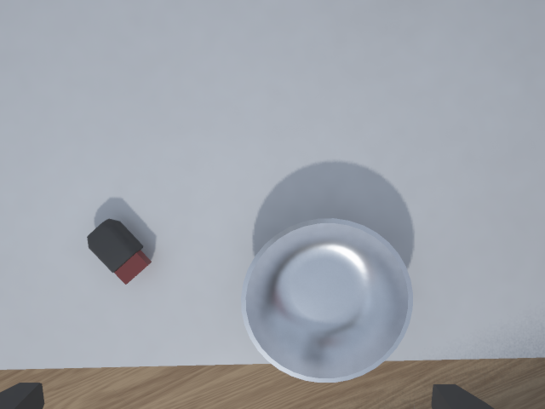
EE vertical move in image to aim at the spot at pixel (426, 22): up
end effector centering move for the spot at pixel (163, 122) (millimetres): left by 63, up by 79
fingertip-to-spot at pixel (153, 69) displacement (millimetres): left by 68, up by 113, forward by 161
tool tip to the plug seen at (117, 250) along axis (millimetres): 139
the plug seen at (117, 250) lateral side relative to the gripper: left
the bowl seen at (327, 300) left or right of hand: right
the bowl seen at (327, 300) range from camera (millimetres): 254
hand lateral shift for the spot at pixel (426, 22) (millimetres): right by 107
